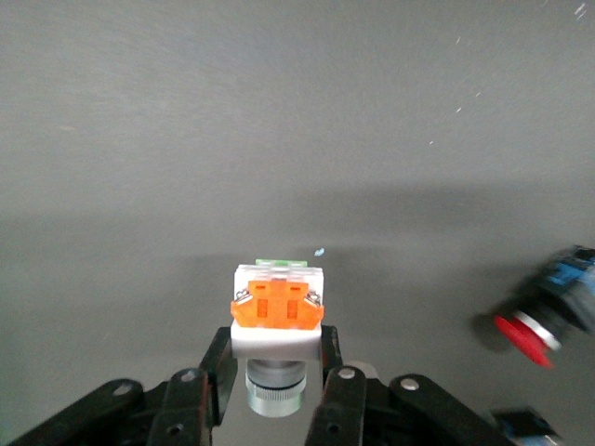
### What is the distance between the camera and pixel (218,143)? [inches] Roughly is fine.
approx. 9 in

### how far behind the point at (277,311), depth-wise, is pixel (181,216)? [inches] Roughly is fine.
approx. 4 in

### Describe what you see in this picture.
A black gripper holds a white, orange and silver switch-like part above a plain grey surface, with a red-capped push-button switch and another partly visible, blurry part off to the right.

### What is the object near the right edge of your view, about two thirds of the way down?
A red push-button switch

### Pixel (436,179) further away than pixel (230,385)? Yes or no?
yes

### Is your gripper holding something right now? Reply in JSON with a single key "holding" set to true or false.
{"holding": true}

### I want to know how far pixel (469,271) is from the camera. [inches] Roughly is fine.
approx. 10 in

